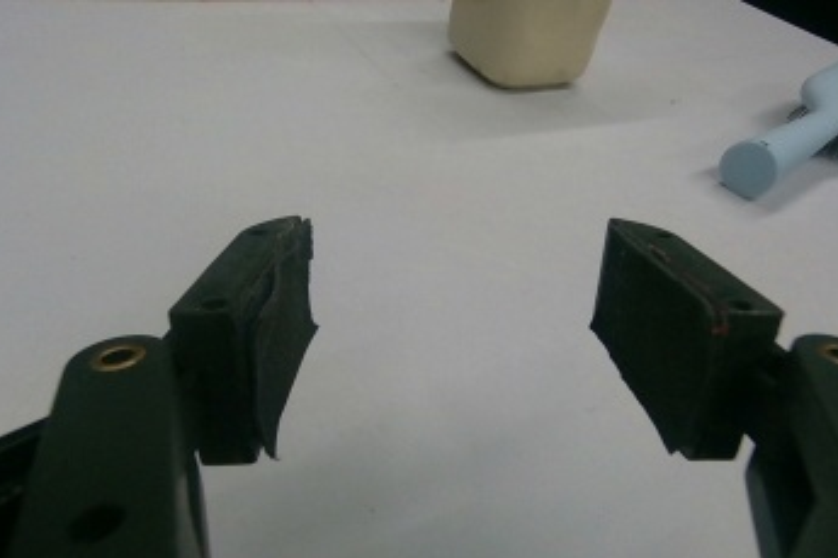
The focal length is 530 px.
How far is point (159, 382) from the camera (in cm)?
6.9
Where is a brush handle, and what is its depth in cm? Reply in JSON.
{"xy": [759, 161], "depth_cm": 27.6}
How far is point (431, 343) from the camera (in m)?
0.18
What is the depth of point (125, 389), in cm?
6.7
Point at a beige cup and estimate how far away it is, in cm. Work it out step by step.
Position in the image: (523, 40)
Endpoints: (453, 43), (593, 43)
Size in the image = 593 - 453 = 140 px
Real size ~ 9.1 cm
Depth = focal length * real size / size in the image = 530 * 9.1 / 140 = 34.5 cm
